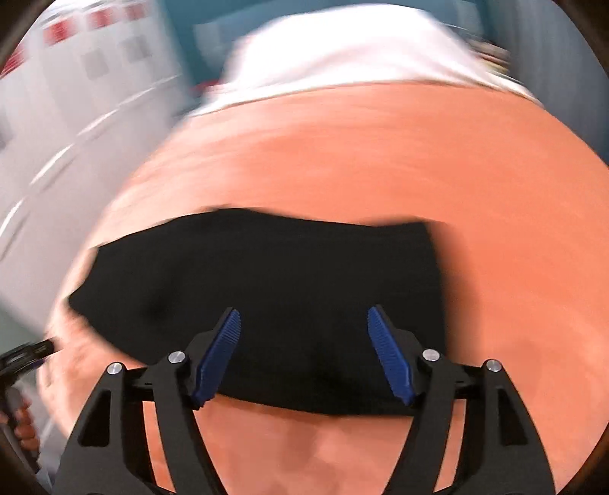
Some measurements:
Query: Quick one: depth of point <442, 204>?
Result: Roughly 263 millimeters from the viewpoint.
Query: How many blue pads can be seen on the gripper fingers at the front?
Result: There are two blue pads.
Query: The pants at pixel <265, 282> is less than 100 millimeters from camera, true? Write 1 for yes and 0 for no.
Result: 0
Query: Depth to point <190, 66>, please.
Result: I'd say 1395 millimeters.
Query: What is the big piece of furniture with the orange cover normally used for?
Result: It is a bed, normally used for sleeping or resting.
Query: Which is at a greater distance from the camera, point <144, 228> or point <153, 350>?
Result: I'd go with point <144, 228>.
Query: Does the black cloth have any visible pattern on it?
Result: No, it looks plain black
